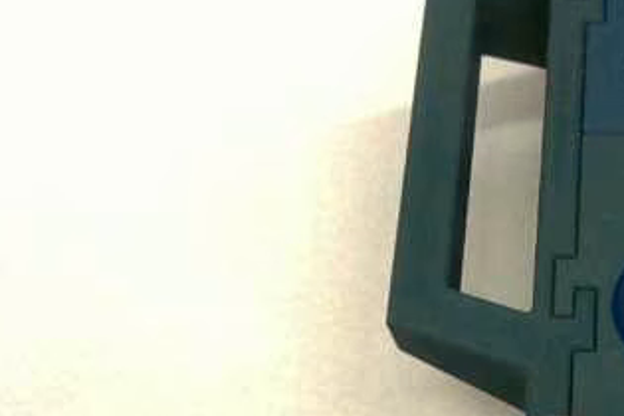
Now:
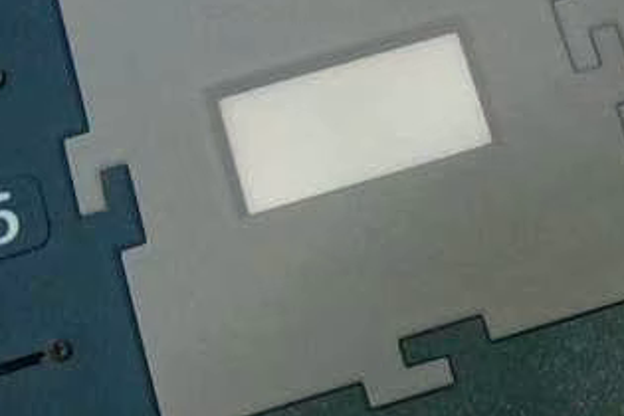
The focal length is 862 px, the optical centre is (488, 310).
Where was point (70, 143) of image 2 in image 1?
out of view
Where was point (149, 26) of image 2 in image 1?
out of view
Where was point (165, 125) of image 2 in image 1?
out of view
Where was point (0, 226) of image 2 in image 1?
out of view
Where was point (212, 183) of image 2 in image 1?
out of view
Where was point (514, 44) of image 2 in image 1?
out of view
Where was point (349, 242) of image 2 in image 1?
out of view
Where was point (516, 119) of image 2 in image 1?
out of view
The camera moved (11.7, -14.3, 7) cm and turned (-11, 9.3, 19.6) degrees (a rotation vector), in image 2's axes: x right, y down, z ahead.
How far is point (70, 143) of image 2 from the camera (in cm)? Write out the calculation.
Match in image 1: out of view, so can't triangulate
Depth ~ 16.4 cm
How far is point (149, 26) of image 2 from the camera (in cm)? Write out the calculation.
Match in image 1: out of view, so can't triangulate
Depth ~ 16.8 cm
